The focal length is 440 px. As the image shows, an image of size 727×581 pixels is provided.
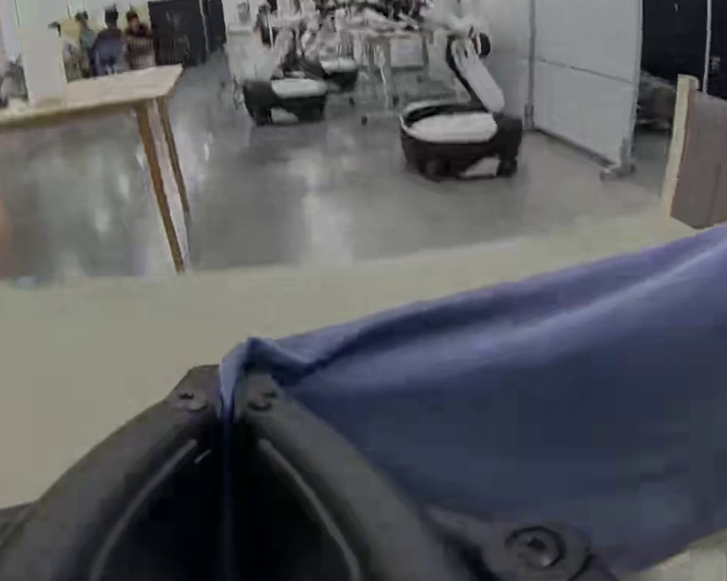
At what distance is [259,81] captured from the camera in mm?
3240

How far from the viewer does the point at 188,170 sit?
8.927ft

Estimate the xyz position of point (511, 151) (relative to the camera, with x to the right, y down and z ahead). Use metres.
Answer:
(0.900, -0.745, 2.432)

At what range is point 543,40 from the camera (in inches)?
109.60

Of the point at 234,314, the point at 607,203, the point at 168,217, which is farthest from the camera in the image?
the point at 607,203

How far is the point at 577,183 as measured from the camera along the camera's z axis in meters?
2.478

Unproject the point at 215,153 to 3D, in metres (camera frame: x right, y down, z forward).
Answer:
(-1.094, -1.023, 3.018)

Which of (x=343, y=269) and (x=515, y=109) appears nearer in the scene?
(x=343, y=269)

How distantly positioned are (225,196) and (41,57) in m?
1.332

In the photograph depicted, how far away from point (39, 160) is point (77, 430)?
12.030 ft

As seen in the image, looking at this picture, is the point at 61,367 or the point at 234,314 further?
the point at 234,314

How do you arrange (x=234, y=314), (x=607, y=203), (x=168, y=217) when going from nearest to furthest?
(x=234, y=314)
(x=168, y=217)
(x=607, y=203)

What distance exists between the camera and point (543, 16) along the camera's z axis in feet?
8.782

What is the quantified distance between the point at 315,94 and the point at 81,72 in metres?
4.048

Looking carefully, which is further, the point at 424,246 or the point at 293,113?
the point at 293,113

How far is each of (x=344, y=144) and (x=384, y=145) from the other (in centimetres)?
29.6

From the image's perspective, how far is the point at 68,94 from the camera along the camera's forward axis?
1396mm

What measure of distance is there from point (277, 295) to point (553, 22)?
117.92 inches

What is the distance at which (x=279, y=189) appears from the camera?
2.463 m

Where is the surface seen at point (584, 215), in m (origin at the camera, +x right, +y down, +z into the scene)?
(1.190, -0.318, 2.174)

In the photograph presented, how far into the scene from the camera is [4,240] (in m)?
1.845

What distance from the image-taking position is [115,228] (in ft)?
6.713

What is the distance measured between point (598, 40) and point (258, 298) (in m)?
2.780
